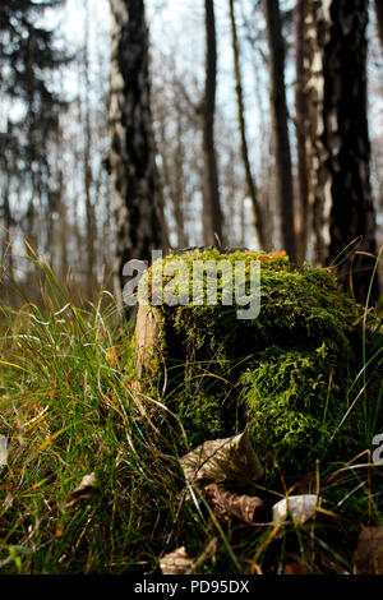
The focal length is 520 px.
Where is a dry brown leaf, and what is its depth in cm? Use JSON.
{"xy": [222, 461], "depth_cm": 62.7}
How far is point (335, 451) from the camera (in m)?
0.652
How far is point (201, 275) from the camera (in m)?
0.774
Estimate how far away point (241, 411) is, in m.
0.705
